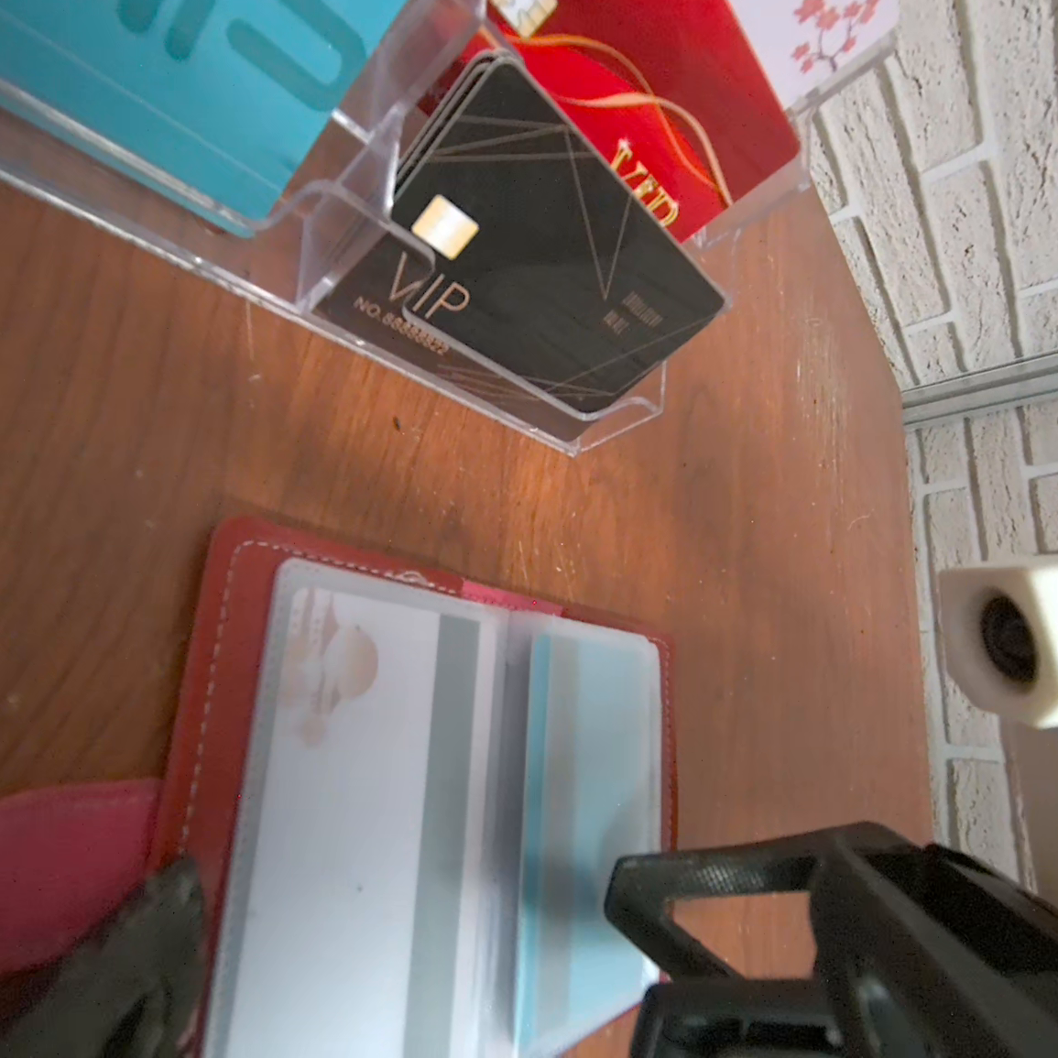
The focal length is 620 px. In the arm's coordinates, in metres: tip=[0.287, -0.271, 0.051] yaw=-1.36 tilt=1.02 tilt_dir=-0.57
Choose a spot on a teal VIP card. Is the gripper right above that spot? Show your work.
Teal VIP card: pixel (124, 53)
Going straight down, the gripper lands at: (368, 845)
Gap right in the image ≈ -0.056 m
Gap up in the image ≈ 0.113 m
Image right, in the arm's axes = (cos(yaw), sin(yaw)) = (cos(-1.36), sin(-1.36)) = (0.209, -0.978)
Image up, in the arm's axes = (-sin(yaw), cos(yaw)) = (0.978, 0.209)
Move = gap right * image right + gap up * image up = -0.056 * (0.209, -0.978) + 0.113 * (0.978, 0.209) = (0.099, 0.078) m
Goal = tip + move = (0.287, -0.271) + (0.099, 0.078) = (0.386, -0.193) m
Length of the move = sqrt(0.099^2 + 0.078^2) = 0.126 m
Lined up (within 0.02 m)? 0.126 >= 0.02, so no
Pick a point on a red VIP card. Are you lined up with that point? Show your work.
Red VIP card: pixel (646, 102)
Going straight down, the gripper lands at: (368, 845)
Gap right in the image ≈ 0.031 m
Gap up in the image ≈ 0.144 m
Image right, in the arm's axes = (cos(yaw), sin(yaw)) = (cos(-1.36), sin(-1.36)) = (0.209, -0.978)
Image up, in the arm's axes = (-sin(yaw), cos(yaw)) = (0.978, 0.209)
Move = gap right * image right + gap up * image up = 0.031 * (0.209, -0.978) + 0.144 * (0.978, 0.209) = (0.147, 0.000) m
Goal = tip + move = (0.287, -0.271) + (0.147, 0.000) = (0.434, -0.271) m
Length of the move = sqrt(0.147^2 + 0.000^2) = 0.147 m
Lined up (within 0.02 m)? 0.147 >= 0.02, so no
